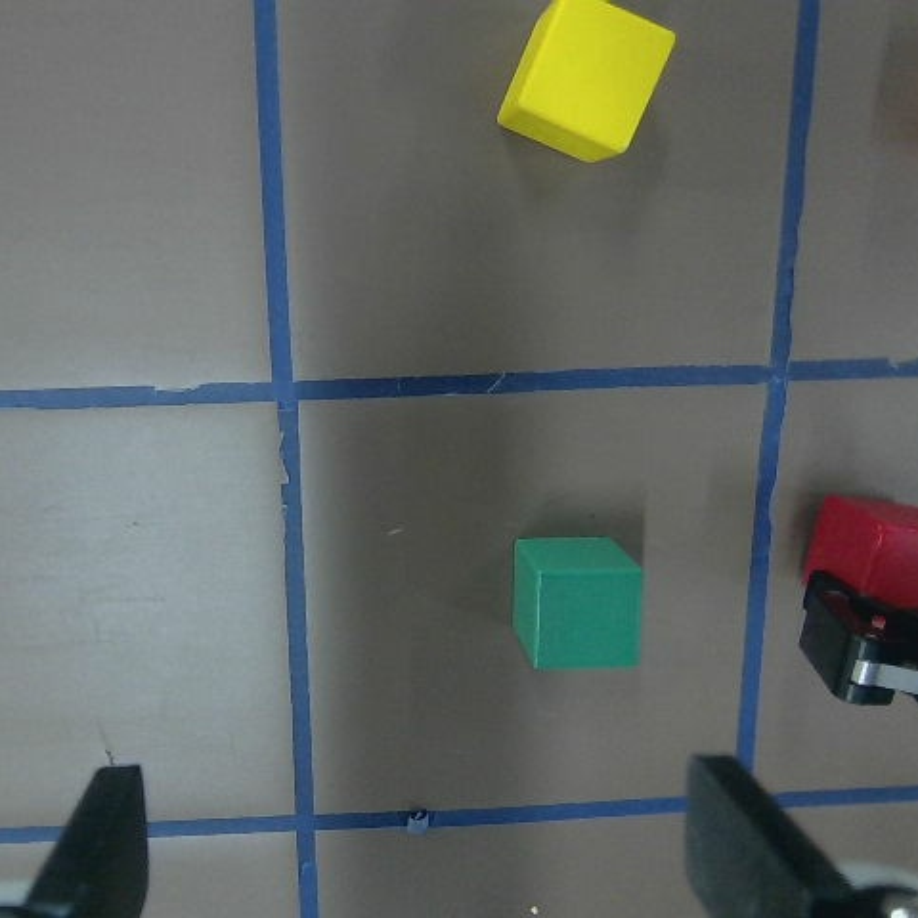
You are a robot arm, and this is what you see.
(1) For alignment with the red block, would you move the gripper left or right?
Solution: right
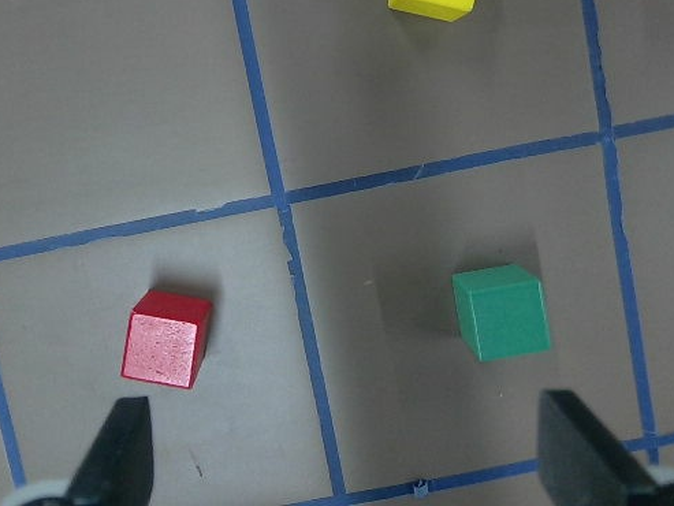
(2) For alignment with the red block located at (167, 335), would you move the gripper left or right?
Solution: left
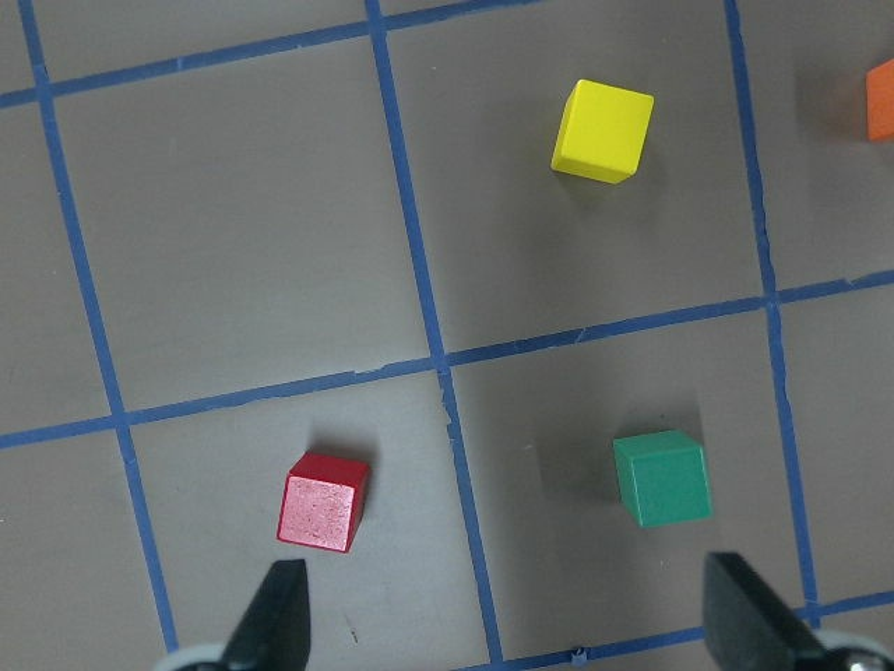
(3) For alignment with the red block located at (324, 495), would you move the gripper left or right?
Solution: left
